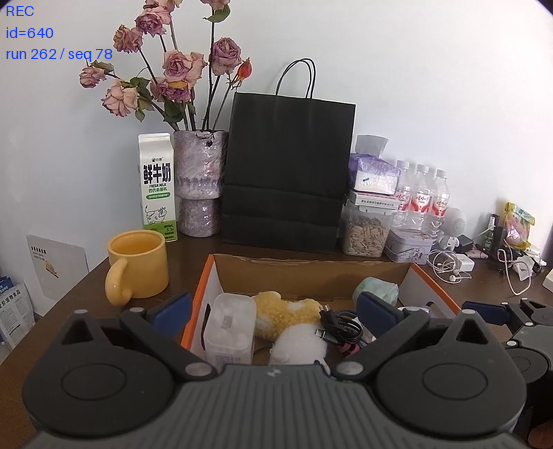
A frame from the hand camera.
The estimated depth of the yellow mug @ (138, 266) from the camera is 32.3 cm.
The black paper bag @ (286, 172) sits 51.7 cm from the camera.
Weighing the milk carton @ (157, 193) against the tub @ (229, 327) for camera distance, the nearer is the tub.
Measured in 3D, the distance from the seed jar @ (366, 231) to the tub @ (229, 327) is 41.5 cm.
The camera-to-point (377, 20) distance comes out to 46.0 cm.
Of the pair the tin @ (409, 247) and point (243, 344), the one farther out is the tin @ (409, 247).
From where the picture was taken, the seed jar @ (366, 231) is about 53.8 cm away.
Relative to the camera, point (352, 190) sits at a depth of 50.2 cm.
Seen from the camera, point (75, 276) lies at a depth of 78.1 cm.
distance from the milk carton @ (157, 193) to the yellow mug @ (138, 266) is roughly 21.1 cm
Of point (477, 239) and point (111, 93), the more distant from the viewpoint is point (477, 239).
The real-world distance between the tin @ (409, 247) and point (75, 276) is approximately 112.5 cm.
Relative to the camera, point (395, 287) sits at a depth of 33.5 cm.
